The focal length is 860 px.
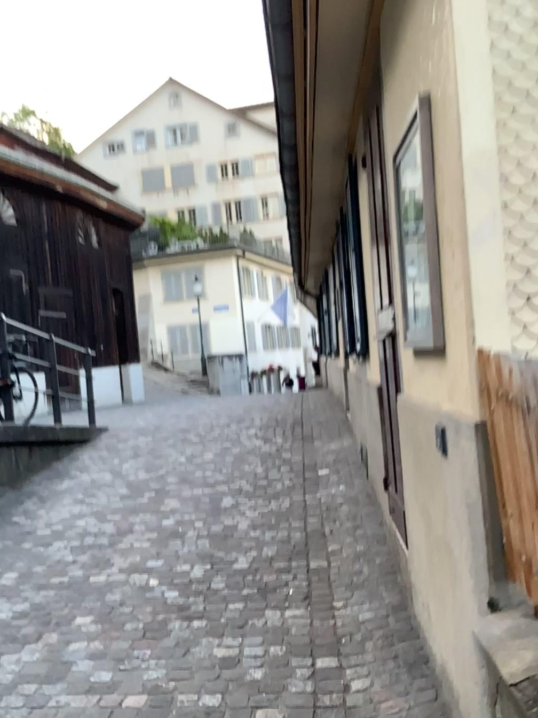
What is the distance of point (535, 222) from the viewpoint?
2028 mm

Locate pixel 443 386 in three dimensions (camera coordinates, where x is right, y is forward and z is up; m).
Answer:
(0.53, 2.65, -0.08)

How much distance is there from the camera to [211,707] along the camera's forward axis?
9.65 ft

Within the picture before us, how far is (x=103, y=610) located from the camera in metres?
3.95

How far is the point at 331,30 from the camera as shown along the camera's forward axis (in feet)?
13.1

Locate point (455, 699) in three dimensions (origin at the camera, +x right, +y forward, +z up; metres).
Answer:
(0.51, 2.40, -0.94)

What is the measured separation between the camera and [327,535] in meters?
4.99

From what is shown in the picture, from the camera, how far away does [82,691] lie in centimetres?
312

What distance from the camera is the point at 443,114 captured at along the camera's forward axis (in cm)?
227

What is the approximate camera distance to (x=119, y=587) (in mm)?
4293

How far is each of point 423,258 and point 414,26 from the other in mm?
683

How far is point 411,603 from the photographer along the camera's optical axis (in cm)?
353

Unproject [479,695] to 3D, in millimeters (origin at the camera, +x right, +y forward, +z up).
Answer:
(462, 1909, -739)
